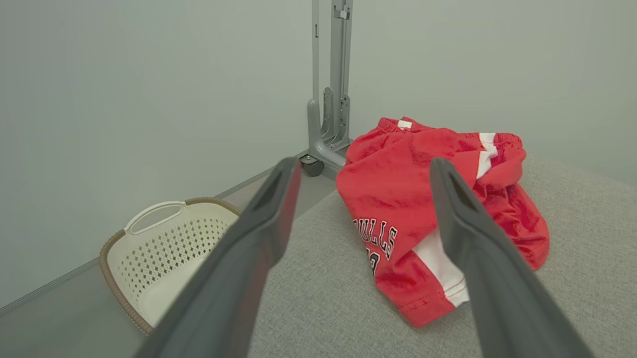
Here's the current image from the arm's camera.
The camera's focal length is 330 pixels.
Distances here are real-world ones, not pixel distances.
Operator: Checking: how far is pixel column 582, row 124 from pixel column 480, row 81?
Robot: approximately 24.3 cm
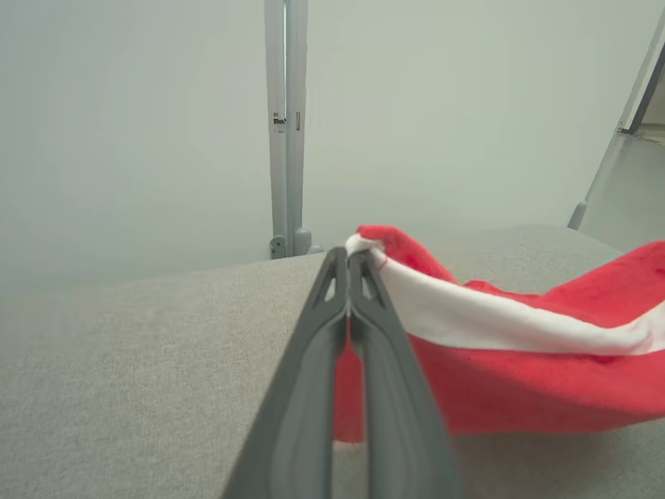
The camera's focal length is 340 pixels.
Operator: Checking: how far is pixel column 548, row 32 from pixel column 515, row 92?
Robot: approximately 14.2 cm
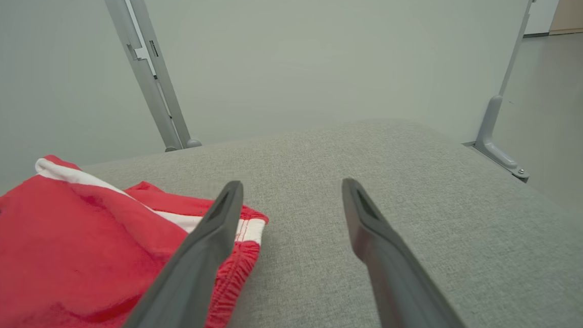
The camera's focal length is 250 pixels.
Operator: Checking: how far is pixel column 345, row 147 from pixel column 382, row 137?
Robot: approximately 6.3 cm
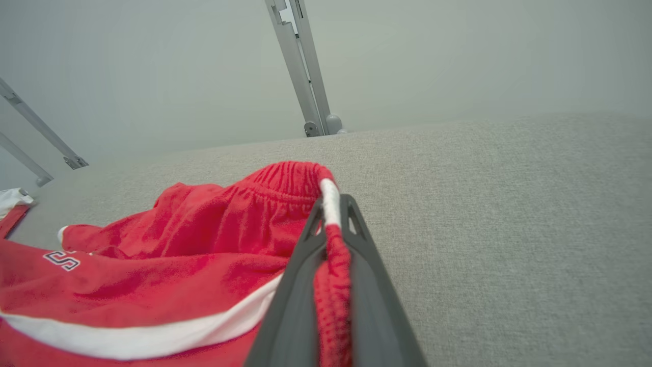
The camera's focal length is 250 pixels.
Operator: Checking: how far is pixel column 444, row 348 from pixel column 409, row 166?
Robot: approximately 16.7 cm
